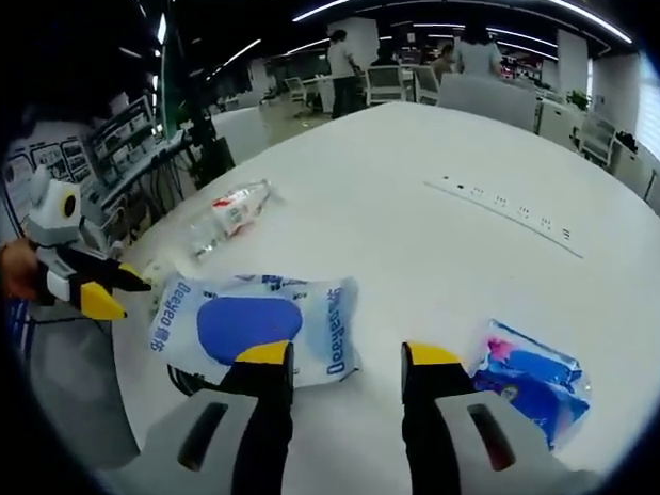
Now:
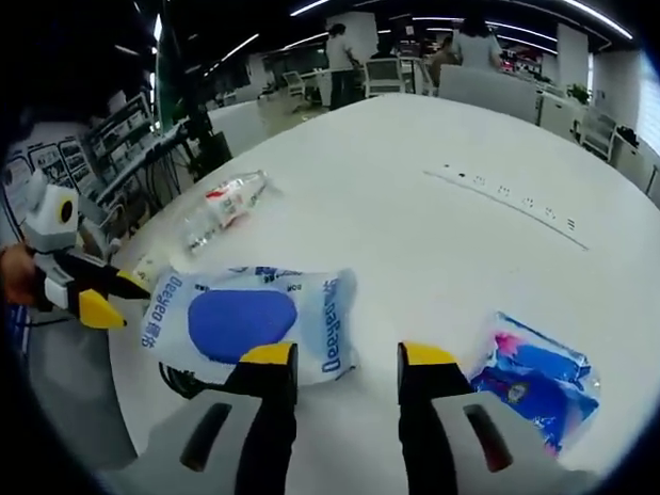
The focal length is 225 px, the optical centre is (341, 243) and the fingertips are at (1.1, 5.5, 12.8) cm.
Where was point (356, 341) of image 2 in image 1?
[359, 345]
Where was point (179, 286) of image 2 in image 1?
[187, 292]
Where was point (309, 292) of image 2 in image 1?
[314, 300]
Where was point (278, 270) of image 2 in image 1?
[284, 279]
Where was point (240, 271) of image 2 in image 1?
[247, 279]
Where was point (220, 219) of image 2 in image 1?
[225, 227]
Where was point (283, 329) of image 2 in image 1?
[288, 335]
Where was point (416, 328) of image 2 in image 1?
[415, 332]
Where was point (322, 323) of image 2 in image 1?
[327, 329]
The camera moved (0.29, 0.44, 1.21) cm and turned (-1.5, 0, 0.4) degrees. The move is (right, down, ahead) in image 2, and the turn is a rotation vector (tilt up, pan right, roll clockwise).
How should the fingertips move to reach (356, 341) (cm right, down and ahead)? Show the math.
In image 1: (359, 345)
Lens distortion: small
Without the rotation = (359, 345) rotated by (1.5, 0, -0.4) degrees = (359, 338)
Parallax in x = 359 - 356 = 3 px, too small to triangulate
Estimated depth ≈ 16.9 cm
Right of the camera ≈ 1.2 cm
Down from the camera ≈ 7.9 cm
From the fingertips = (right, down, depth) - fingertips = (1.2, 7.9, 16.9) - (1.1, 5.5, 12.8) = (0.1, 2.4, 4.1) cm
Between the fingers? no
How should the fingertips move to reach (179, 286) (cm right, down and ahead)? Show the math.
In image 1: (187, 292)
Lens distortion: too large to triangulate
Estimated depth ≈ 19.7 cm
Right of the camera ≈ -17.8 cm
Down from the camera ≈ 4.7 cm
From the fingertips = (right, down, depth) - fingertips = (-17.8, 4.7, 19.7) - (1.1, 5.5, 12.8) = (-18.9, -0.8, 6.9) cm
Between the fingers? no
